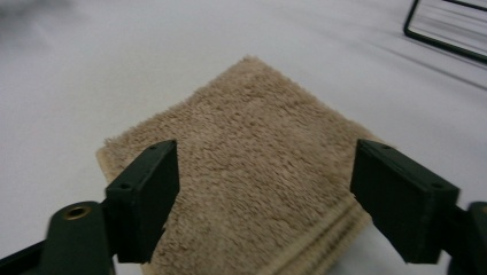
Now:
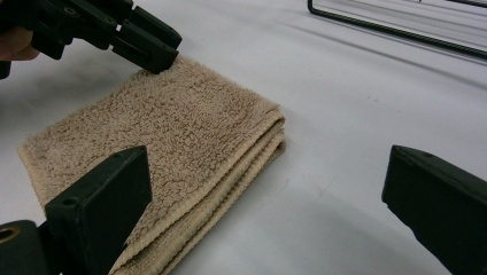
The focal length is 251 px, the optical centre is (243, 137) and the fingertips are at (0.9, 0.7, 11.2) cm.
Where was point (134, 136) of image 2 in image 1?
[223, 158]
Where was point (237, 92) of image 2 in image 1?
[342, 123]
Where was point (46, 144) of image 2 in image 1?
[124, 153]
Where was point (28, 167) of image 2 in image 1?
[107, 177]
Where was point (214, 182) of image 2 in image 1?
[322, 228]
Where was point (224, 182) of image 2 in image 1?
[333, 230]
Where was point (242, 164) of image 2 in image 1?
[354, 212]
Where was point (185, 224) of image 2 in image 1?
[289, 272]
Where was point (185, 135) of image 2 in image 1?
[282, 165]
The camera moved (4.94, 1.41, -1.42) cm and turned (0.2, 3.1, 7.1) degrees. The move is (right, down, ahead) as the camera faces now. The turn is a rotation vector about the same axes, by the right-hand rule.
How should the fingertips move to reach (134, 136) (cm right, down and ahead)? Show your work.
In image 1: (223, 158)
Lens distortion: small
Corrected for the turn = (223, 158) rotated by (-0.2, -3.1, -7.1) degrees = (212, 162)
Disparity in x = 212 - 134 = 78 px
Pixels from centre = 212 - 243 = -31 px
Depth = (focal length * move right - pixels from centre * move ahead) / disparity = (251 * 4.94 - (-31) * (-1.42)) / 78 = (1239.94 - 44.02) / 78 = 1195.92 / 78 = 15.3 cm
Right of the camera = (x - centre x) * depth / focal length = (134 - 243) * 15.3 / 251 = -6.6 cm
Down from the camera = (y - centre y) * depth / focal length = (136 - 137) * 15.3 / 251 = -0.1 cm
From the fingertips = (right, down, depth) - fingertips = (-6.6, -0.1, 15.3) - (0.9, 0.7, 11.2) = (-7.5, -0.8, 4.1) cm
Between the fingers? no
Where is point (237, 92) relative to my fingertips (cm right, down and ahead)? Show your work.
In image 1: (342, 123)
Lens distortion: small
Corrected for the turn = (342, 123) rotated by (-0.2, -3.1, -7.1) degrees = (324, 113)
Disparity in x = 324 - 237 = 87 px
Pixels from centre = 324 - 243 = 81 px
Depth = (focal length * move right - pixels from centre * move ahead) / disparity = (251 * 4.94 - 81 * (-1.42)) / 87 = (1239.94 - (-115.02)) / 87 = 1354.96 / 87 = 15.6 cm
Right of the camera = (x - centre x) * depth / focal length = (237 - 243) * 15.6 / 251 = -0.4 cm
Down from the camera = (y - centre y) * depth / focal length = (92 - 137) * 15.6 / 251 = -2.8 cm
From the fingertips = (right, down, depth) - fingertips = (-0.4, -2.8, 15.6) - (0.9, 0.7, 11.2) = (-1.3, -3.5, 4.4) cm
Between the fingers? no
